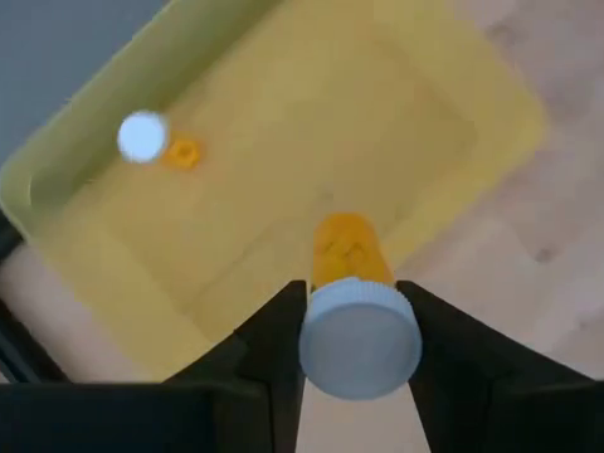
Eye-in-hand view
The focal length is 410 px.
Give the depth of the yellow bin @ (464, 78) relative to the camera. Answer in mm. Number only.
261
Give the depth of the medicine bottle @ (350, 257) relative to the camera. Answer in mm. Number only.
103
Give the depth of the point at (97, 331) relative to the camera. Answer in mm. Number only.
300
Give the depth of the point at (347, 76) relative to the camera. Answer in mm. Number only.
270
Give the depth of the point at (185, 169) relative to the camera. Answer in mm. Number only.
284
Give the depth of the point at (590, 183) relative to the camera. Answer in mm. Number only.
254
